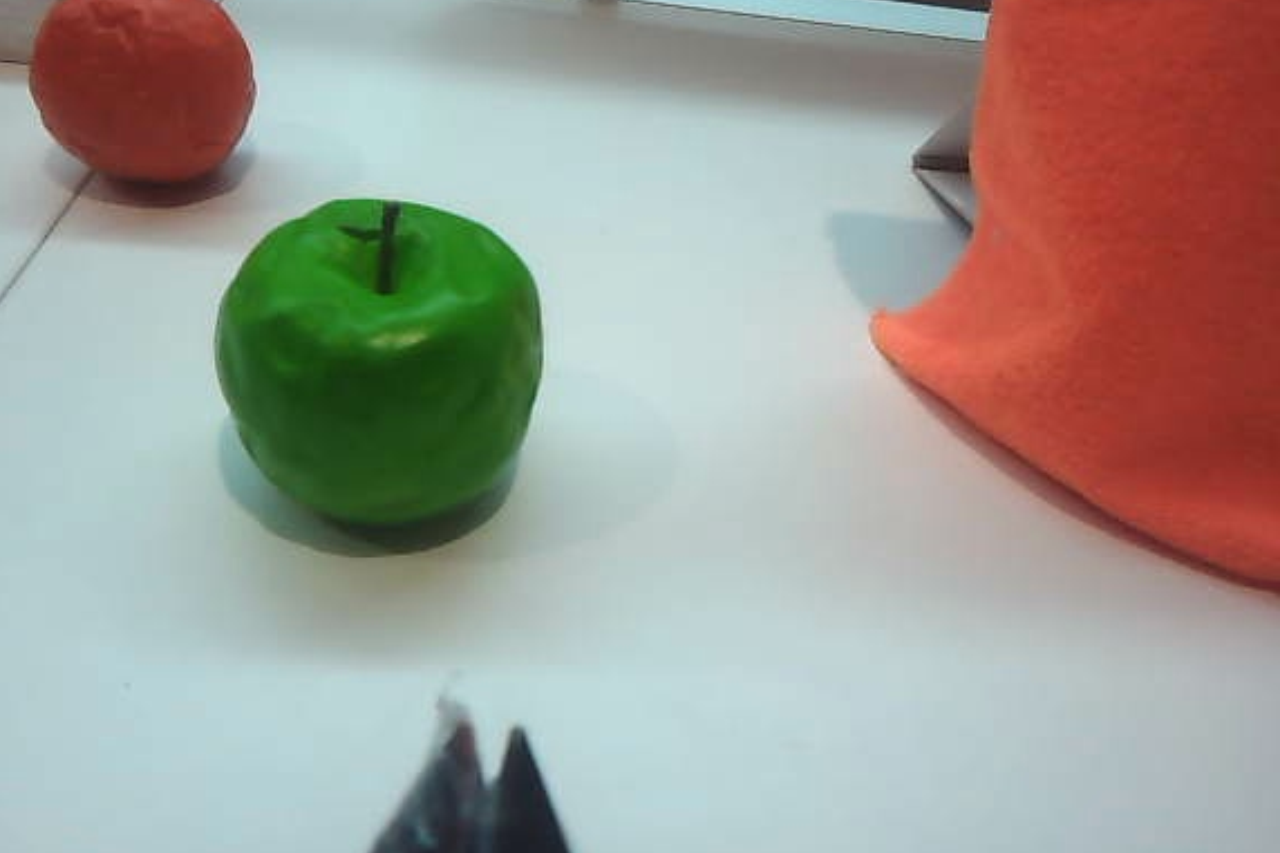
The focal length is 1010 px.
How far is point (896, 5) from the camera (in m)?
0.66
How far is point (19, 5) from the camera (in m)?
0.43
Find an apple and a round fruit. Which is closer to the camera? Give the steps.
Apple: at (379, 368), depth ≈ 22.3 cm
Round fruit: at (142, 77), depth ≈ 34.1 cm
Comparison: 22.3 < 34.1
Answer: apple
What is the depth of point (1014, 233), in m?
0.31
